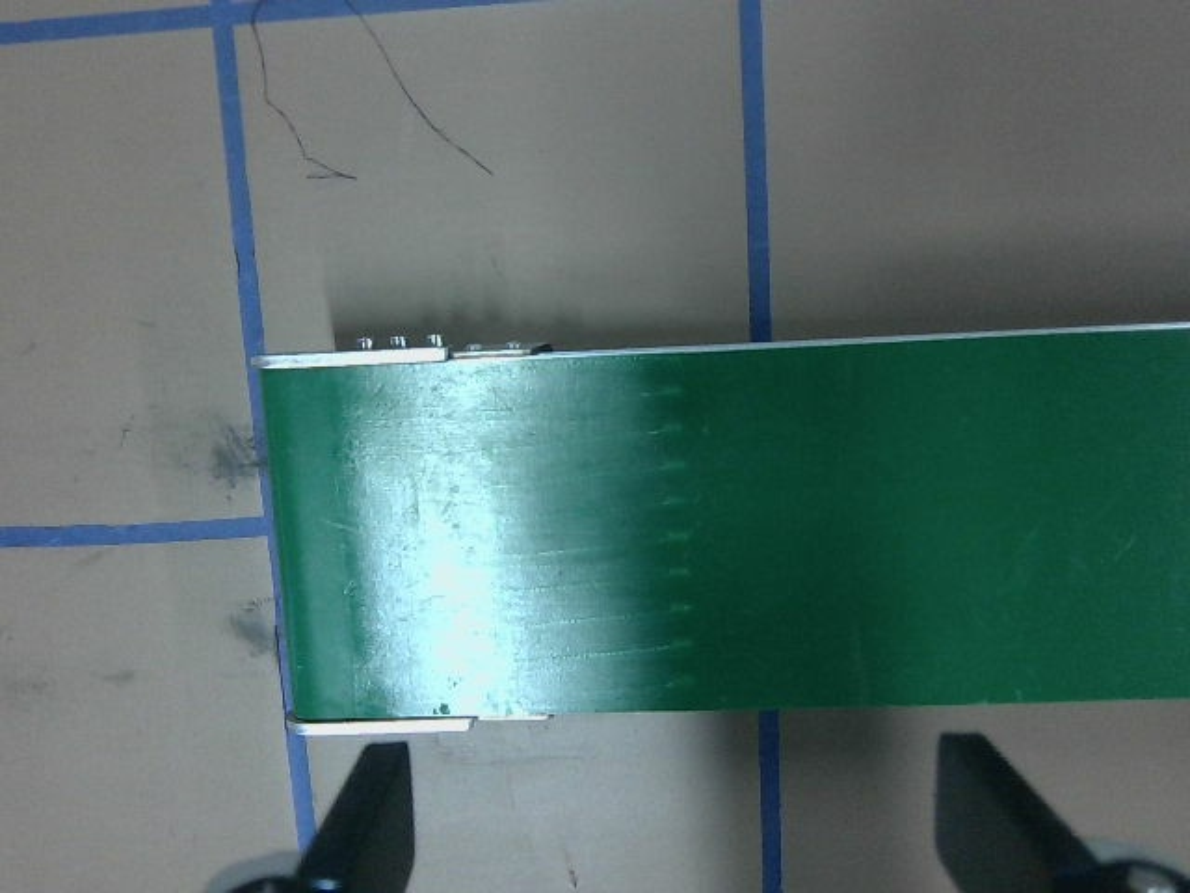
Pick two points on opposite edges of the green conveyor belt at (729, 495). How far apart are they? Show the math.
Physical size ~ 14.7 cm
Endpoints: (725, 350), (736, 707)
Size in pixels = sqrt((736 - 725)**2 + (707 - 350)**2) = 357 px
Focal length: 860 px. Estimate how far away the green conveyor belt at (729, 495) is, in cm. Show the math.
Depth = focal length * physical size / size in pixels = 860 * 14.7 / 357 = 35.4 cm
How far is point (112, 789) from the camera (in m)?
0.45
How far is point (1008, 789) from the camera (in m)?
0.12
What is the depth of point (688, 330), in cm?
40.8
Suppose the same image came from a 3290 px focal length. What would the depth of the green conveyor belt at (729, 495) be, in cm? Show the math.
Depth = focal length * physical size / size in pixels = 3290 * 14.7 / 357 = 135.5 cm
